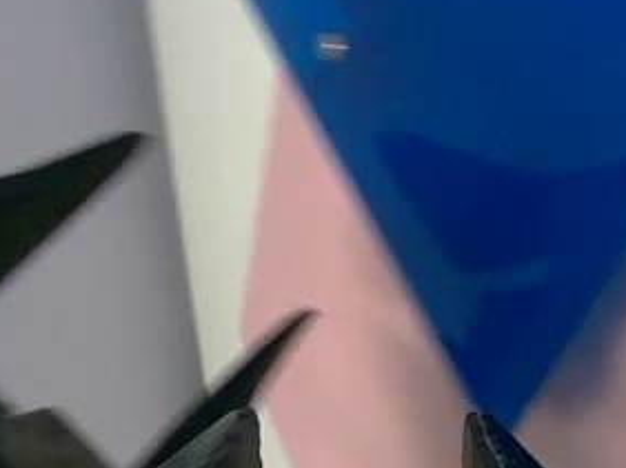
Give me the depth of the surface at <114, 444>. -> Approx. 0.677 m.
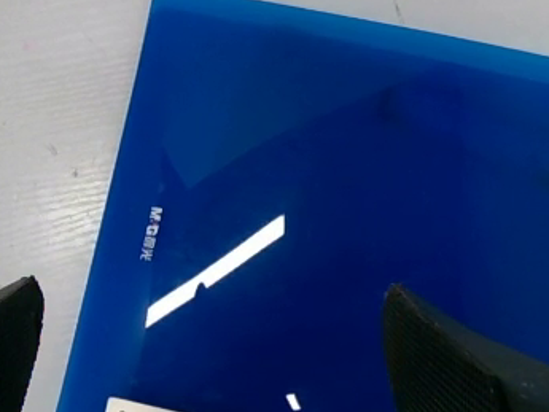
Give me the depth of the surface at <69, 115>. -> Approx. 0.293 m.
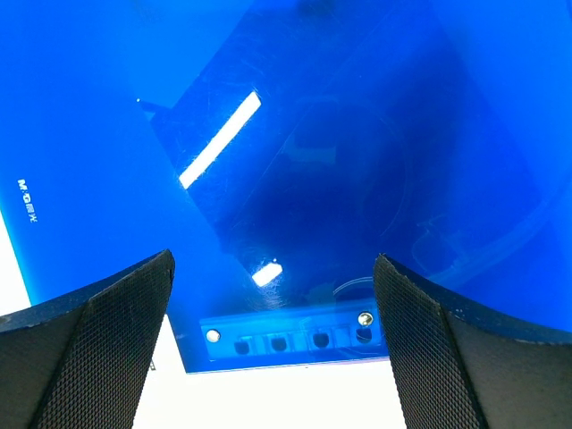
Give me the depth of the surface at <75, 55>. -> Approx. 0.175 m.
